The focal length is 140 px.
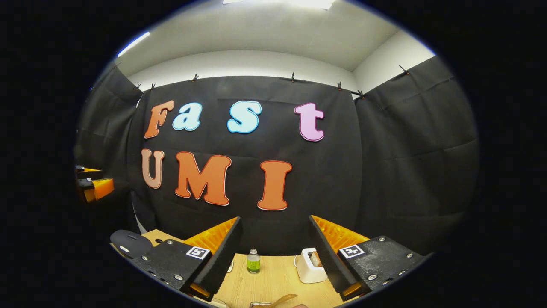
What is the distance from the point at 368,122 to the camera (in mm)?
934

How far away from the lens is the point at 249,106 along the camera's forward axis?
0.79 m

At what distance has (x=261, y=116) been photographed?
0.81m

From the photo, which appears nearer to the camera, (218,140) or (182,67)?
(218,140)

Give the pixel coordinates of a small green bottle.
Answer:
[253,262]

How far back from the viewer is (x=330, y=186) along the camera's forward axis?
755mm

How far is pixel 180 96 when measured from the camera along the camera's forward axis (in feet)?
2.48

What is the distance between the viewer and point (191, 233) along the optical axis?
2.091 feet

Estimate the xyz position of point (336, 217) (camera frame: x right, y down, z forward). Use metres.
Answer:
(0.387, 0.429, 0.721)

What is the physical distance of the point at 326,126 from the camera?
2.841 feet

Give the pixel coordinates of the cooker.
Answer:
(128, 242)

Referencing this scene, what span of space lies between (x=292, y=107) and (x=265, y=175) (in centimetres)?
53.1

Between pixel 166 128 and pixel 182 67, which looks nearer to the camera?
pixel 166 128

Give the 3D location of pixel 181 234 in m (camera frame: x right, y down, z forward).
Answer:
(-0.617, 0.584, 0.617)

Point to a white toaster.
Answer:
[308, 265]

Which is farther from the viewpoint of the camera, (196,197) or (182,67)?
(182,67)

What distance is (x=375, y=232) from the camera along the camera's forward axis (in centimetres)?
52.3

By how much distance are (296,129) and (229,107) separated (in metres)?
0.45

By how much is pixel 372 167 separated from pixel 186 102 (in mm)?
1382

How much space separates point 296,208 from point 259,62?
2.16 meters
